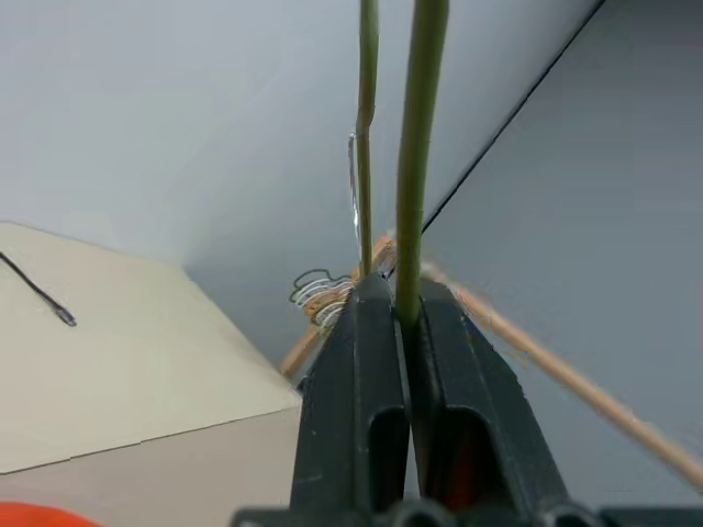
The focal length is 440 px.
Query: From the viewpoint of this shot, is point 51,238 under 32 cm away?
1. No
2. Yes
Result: 1.
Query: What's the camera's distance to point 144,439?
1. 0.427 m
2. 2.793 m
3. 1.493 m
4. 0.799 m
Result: 1.
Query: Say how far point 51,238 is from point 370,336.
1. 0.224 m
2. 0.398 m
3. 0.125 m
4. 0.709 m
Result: 4.
